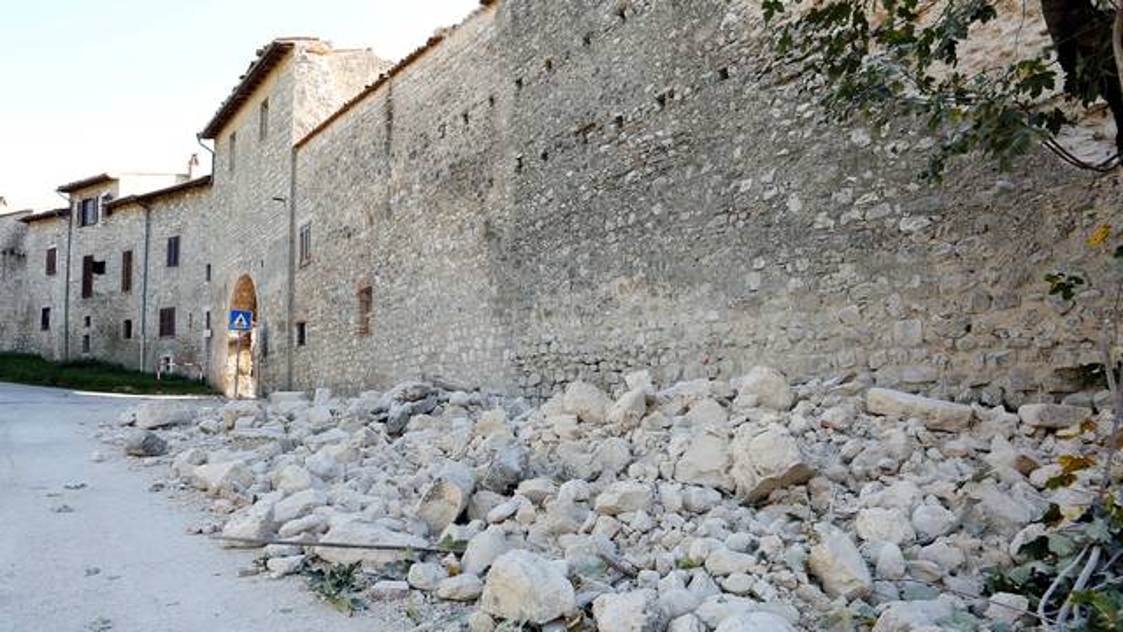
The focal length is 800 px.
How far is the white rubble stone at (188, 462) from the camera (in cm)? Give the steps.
Opposite edges: (175, 476), (203, 450)
Actual size ≈ 33.9 cm
Size in the image = sqrt((203 - 175)^2 + (476 - 450)^2) = 38 px
Depth = focal length * actual size / size in the image = 800 * 33.9 / 38 = 713.7 cm
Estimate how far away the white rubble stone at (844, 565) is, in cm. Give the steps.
Opposite edges: (818, 524), (865, 595)
Actual size ≈ 38.4 cm
Size in the image = sqrt((865 - 818)^2 + (595 - 524)^2) = 85 px
Depth = focal length * actual size / size in the image = 800 * 38.4 / 85 = 361.4 cm
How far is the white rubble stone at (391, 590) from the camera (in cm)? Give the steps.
Opposite edges: (367, 590), (409, 590)
Actual size ≈ 21.1 cm
Size in the image = 409 - 367 = 42 px
Depth = focal length * actual size / size in the image = 800 * 21.1 / 42 = 401.9 cm
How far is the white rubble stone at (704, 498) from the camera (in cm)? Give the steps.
Opposite edges: (682, 500), (721, 500)
Actual size ≈ 21.8 cm
Size in the image = 721 - 682 = 39 px
Depth = focal length * actual size / size in the image = 800 * 21.8 / 39 = 447.2 cm
